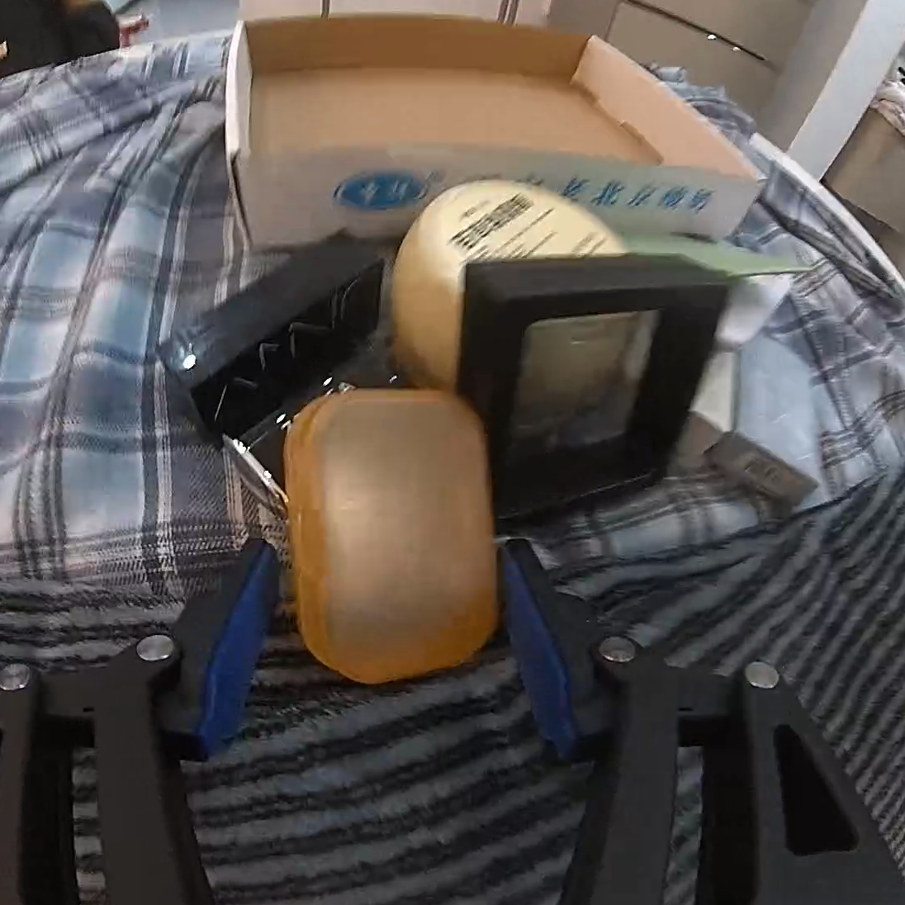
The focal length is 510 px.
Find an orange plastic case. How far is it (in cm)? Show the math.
Position in the image: (393, 553)
Edges: (290, 542), (492, 526)
Apparent span = sqrt((492 - 290)^2 + (542 - 526)^2) = 203 px
Actual span ≈ 4.1 cm
Depth = focal length * actual span / apparent span = 510 * 4.1 / 203 = 10.3 cm
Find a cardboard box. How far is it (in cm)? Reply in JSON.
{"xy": [352, 117], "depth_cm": 23.0}
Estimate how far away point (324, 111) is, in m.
0.23
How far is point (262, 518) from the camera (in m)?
0.13
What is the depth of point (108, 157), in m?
0.21
